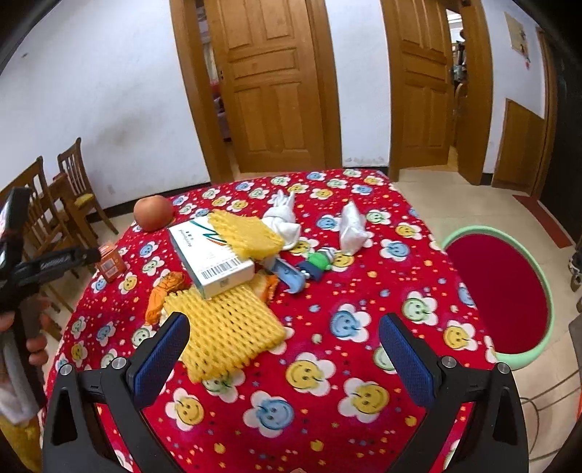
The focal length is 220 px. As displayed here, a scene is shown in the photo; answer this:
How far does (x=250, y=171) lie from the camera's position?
1.894m

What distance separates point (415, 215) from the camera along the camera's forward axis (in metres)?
0.298

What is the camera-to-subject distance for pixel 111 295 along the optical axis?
25.3cm

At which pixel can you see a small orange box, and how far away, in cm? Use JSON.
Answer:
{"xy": [111, 264], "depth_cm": 26.4}

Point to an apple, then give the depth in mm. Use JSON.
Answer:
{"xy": [153, 212], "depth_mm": 347}

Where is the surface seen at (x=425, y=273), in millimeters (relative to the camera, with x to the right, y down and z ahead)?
(155, 28, 215)

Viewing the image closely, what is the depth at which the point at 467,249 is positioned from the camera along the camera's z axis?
29.6 cm

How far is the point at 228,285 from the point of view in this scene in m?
0.181

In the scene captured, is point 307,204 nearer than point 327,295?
No

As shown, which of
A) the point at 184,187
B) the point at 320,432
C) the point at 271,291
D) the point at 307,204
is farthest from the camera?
the point at 184,187

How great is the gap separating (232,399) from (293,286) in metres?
0.122

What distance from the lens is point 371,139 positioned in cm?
132.4

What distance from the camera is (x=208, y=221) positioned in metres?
0.204

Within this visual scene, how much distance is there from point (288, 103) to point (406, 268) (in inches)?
63.56

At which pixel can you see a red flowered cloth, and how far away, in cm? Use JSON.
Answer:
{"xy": [364, 320], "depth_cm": 19.1}

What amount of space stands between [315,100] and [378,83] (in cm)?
46.8

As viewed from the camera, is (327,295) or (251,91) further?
(251,91)

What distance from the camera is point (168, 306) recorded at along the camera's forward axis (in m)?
0.161

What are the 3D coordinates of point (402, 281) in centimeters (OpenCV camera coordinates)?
(12.3, 3.5, 21.4)

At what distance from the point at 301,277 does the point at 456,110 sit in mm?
2435
